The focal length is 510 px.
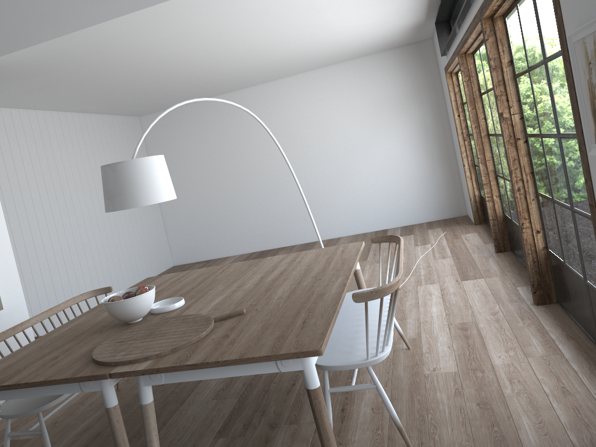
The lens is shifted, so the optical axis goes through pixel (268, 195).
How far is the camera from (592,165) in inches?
80.9

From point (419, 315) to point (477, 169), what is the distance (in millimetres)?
3487

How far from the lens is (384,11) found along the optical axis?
5687 mm

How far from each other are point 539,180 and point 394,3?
270cm

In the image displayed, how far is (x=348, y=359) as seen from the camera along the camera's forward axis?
2505 mm

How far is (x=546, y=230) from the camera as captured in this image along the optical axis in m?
3.71

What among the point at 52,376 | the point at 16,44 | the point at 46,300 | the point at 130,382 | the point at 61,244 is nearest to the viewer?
the point at 16,44

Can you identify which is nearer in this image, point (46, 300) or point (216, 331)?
point (216, 331)

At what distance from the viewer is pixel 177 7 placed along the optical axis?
4.08m

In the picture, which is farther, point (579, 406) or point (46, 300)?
point (46, 300)

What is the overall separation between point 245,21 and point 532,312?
3.51 metres

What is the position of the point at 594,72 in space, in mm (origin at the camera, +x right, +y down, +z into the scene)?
(1133, -429, 1788)

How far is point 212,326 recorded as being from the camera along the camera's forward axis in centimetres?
251

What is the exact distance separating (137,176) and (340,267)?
136 centimetres

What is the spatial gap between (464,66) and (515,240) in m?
1.88

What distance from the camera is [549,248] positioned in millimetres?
3749

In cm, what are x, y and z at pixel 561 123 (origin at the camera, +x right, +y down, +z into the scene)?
(163, -40, 286)

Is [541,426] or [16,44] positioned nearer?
[16,44]

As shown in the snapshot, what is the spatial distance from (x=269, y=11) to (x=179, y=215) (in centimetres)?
541

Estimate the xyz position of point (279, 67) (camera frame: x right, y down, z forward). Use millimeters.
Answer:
(155, -1914, 7682)

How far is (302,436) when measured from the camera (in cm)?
277

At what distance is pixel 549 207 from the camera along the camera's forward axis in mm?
3510

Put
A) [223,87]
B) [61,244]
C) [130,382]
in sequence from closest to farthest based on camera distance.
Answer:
[130,382] → [61,244] → [223,87]
